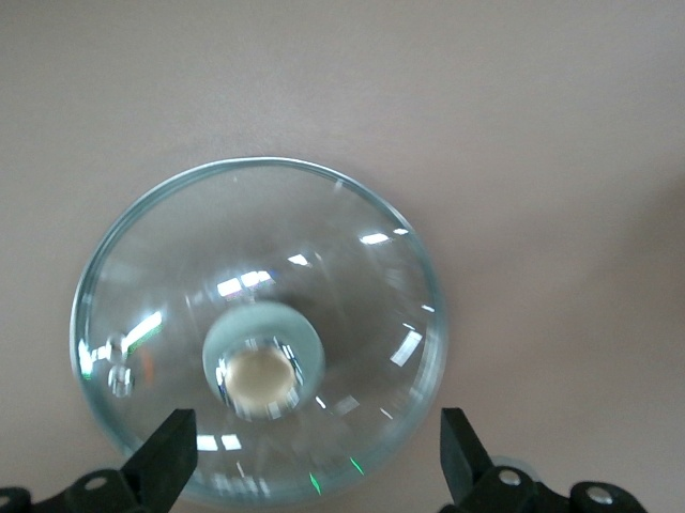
[request] Which one's further back, pixel (189, 467) or the lid at (353, 267)?
(a) the lid at (353, 267)
(b) pixel (189, 467)
[reply] a
[request] Say whether pixel (409, 398) is located less than 100 millimeters from the camera that shot this.
(a) No
(b) Yes
[reply] a
[request] Work out how far pixel (276, 457) is from the camera's viewpoint.
(a) 287 millimeters
(b) 65 millimeters
(c) 136 millimeters
[reply] a
[request] the depth at pixel (34, 341)?
(a) 141 millimeters
(b) 460 millimeters
(c) 255 millimeters
[reply] c
[request] What is the Euclidean distance between pixel (278, 127) and the lid at (353, 267)?
(a) 30 millimeters
(b) 185 millimeters
(c) 55 millimeters
(d) 101 millimeters
[reply] d
[request] Say the depth of pixel (72, 219).
(a) 154 millimeters
(b) 249 millimeters
(c) 401 millimeters
[reply] b
[request] How far away does pixel (278, 127) sit from the point where this was shot?
(a) 259 millimeters
(b) 403 millimeters
[reply] a
[request] distance from camera to pixel (274, 261)?
(a) 268 millimeters
(b) 1614 millimeters
(c) 887 millimeters
(d) 488 millimeters
[reply] a
